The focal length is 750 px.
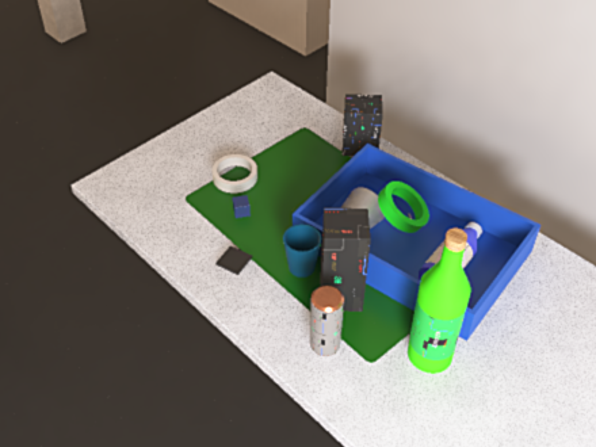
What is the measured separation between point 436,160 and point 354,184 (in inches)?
17.37

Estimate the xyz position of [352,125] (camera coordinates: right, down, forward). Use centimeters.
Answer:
(11.7, -21.0, 160.1)

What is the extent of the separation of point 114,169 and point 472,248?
0.774 meters

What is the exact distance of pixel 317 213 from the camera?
151.2 cm

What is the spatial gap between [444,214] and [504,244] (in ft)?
0.424

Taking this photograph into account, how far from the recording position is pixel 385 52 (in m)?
1.882

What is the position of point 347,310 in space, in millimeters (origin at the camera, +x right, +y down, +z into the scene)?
(89, 157, 1375)

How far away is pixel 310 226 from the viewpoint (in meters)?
1.405

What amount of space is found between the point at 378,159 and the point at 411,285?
339 millimetres

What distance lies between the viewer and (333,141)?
5.586ft

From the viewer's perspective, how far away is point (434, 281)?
1156mm

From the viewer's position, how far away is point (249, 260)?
1454mm

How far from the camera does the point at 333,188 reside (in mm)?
1523

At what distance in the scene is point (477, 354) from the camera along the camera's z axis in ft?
4.340

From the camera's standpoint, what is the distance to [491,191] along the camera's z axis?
1879mm

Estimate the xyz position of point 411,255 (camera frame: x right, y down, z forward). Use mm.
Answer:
(217, 60, 1466)

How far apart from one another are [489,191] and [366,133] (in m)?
0.435
